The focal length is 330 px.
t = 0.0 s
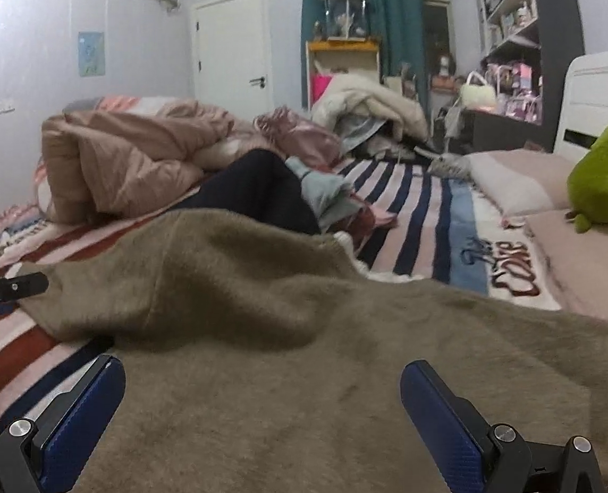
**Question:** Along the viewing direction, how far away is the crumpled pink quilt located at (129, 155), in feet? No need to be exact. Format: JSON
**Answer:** {"value_ft": 2}

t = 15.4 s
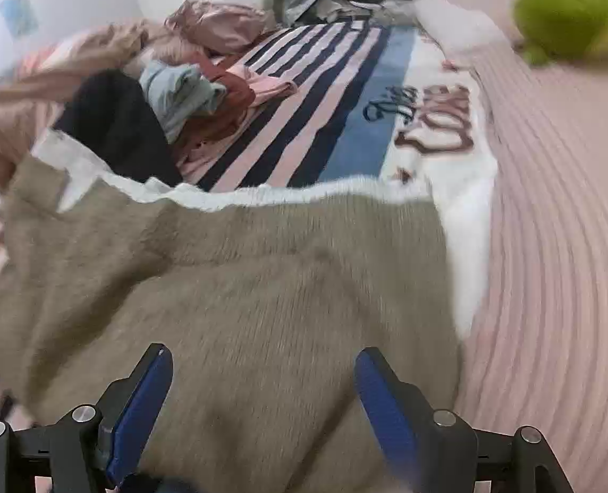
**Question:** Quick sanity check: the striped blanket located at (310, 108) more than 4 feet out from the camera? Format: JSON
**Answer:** {"value": false}

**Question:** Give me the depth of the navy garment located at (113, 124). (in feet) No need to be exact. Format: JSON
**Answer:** {"value_ft": 1}

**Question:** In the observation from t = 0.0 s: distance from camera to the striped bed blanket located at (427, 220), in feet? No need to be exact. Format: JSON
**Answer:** {"value_ft": 2}

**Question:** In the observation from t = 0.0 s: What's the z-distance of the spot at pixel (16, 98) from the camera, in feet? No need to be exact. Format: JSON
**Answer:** {"value_ft": 5}

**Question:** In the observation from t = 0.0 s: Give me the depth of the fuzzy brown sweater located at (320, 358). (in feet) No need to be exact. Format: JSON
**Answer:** {"value_ft": 1}

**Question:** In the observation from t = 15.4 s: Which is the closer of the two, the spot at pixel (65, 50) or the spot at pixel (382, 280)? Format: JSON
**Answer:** {"value": "spot at pixel (382, 280)"}

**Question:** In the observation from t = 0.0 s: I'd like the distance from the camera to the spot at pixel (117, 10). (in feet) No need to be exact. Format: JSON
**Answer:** {"value_ft": 7}

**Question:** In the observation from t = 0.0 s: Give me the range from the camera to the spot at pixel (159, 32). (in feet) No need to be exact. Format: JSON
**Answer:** {"value_ft": 9}

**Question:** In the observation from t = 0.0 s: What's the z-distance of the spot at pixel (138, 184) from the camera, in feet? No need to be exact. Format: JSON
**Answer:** {"value_ft": 2}

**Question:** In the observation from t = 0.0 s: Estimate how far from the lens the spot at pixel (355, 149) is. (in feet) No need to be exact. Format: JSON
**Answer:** {"value_ft": 6}

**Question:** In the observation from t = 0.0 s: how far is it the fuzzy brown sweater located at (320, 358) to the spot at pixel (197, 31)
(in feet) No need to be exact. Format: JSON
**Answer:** {"value_ft": 13}

